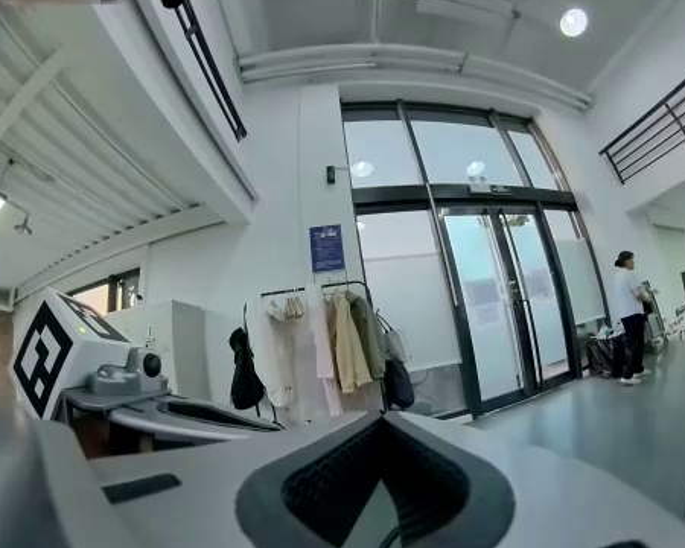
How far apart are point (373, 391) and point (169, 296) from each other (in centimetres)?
218.2

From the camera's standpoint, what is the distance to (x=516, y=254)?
2.426 m

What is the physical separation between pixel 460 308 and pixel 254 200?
248.4 cm

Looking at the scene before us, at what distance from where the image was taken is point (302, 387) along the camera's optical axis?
1.820m

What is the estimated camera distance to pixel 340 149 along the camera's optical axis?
8.370 ft

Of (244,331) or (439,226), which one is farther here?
(439,226)

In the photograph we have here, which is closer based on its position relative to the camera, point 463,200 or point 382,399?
point 382,399

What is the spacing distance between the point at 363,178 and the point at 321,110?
112.2cm

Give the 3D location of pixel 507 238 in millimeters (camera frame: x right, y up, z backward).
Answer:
(2081, 513, -2492)

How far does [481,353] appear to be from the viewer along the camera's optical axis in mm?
2145

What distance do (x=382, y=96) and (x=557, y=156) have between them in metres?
3.190

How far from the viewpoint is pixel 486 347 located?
2.162 meters

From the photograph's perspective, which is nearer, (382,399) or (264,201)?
(382,399)

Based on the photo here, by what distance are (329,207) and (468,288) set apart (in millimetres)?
1747

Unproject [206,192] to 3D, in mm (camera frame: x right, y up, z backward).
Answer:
(-1148, 689, -1826)

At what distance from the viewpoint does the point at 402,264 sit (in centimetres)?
246.5

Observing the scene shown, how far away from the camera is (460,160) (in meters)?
2.904

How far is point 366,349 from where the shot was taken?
1512mm

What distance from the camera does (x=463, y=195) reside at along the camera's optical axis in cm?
261.9

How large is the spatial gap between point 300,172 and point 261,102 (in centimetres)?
154.9

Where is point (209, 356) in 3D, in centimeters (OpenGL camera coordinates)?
(-125.9, -73.3, -196.8)
